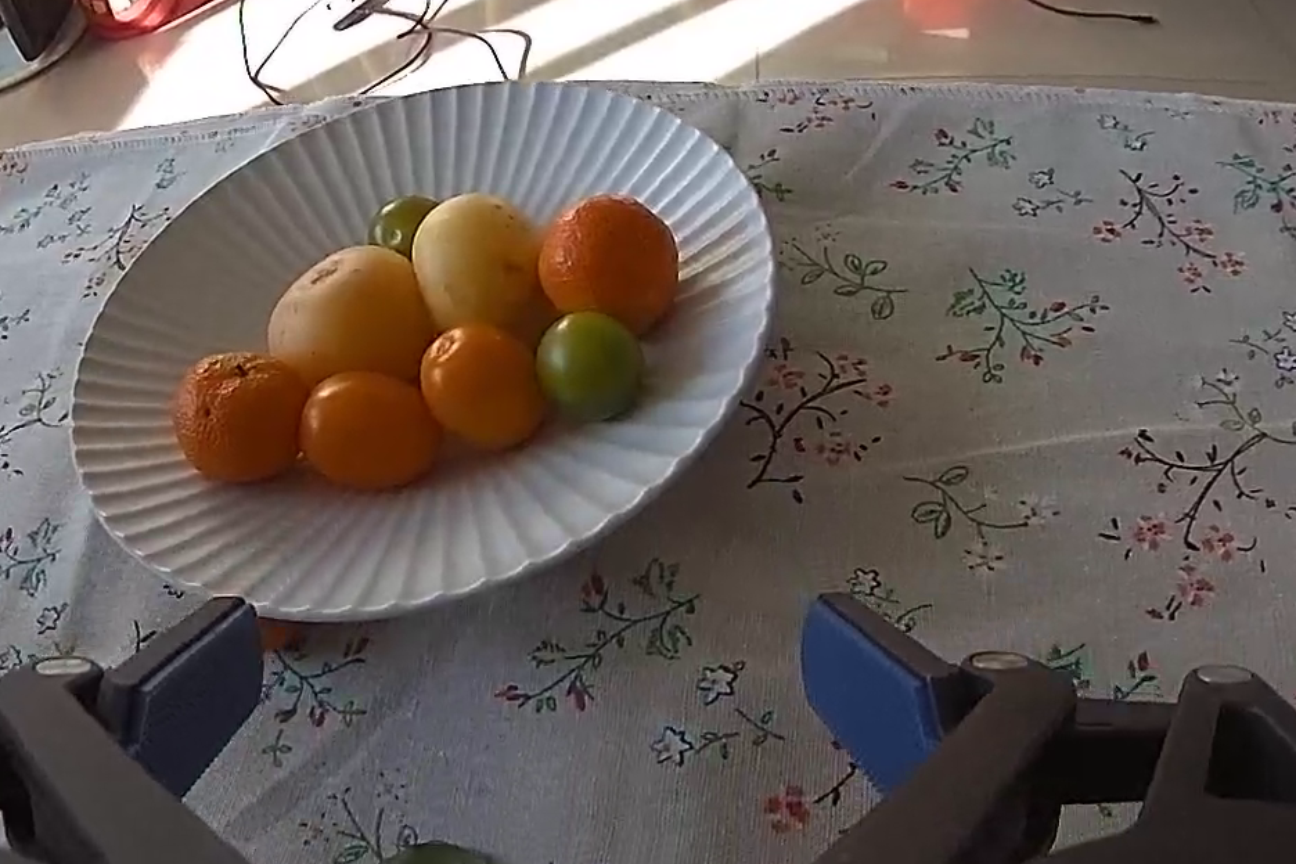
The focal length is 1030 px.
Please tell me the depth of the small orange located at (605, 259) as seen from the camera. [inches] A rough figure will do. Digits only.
11
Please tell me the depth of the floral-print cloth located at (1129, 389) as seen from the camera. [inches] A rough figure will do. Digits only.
10
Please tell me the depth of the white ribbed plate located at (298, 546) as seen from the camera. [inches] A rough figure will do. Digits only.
10
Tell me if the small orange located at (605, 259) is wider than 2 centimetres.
yes
